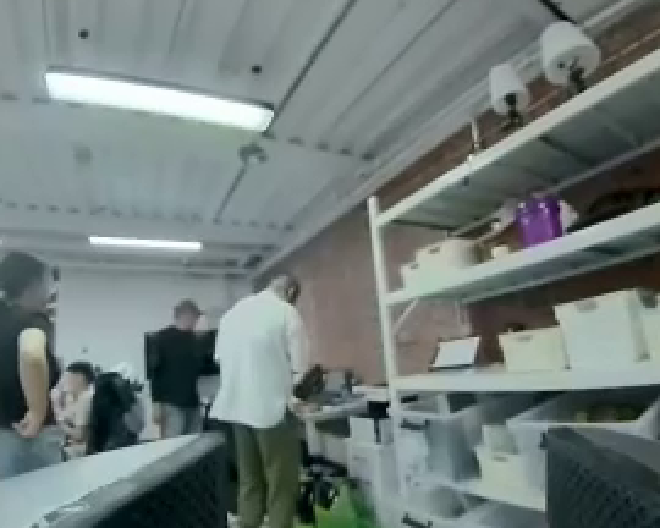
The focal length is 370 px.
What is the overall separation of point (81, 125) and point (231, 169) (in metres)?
1.298

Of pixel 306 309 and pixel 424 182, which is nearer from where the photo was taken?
pixel 424 182

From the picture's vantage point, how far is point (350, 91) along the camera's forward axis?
7.871 ft

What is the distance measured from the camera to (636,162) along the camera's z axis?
1261mm

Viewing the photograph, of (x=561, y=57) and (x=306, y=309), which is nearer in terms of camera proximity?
(x=561, y=57)

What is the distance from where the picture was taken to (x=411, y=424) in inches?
58.14

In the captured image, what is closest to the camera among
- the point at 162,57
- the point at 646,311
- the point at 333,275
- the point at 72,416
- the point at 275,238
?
the point at 646,311

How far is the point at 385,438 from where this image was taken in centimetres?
211.8

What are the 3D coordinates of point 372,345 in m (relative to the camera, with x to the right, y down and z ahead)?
(0.350, 0.691, 3.049)

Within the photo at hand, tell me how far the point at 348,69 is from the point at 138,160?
6.412 ft

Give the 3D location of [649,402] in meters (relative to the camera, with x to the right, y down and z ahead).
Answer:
(1.209, 0.553, 1.070)

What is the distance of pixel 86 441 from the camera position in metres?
2.395

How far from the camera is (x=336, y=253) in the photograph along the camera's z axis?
371.3 cm

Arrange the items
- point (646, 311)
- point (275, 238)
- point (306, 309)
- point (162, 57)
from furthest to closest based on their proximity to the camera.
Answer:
1. point (275, 238)
2. point (306, 309)
3. point (162, 57)
4. point (646, 311)

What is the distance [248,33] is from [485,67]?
1.513 metres

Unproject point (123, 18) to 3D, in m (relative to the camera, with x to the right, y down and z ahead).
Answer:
(-1.123, -1.270, 1.640)

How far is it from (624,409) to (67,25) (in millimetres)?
3172

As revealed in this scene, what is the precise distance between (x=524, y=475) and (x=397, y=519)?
1.115 metres

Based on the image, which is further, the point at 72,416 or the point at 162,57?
the point at 72,416

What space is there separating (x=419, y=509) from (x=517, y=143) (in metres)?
1.532

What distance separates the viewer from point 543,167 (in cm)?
138.5

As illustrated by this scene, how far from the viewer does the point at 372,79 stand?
2281mm

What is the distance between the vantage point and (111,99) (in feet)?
5.565
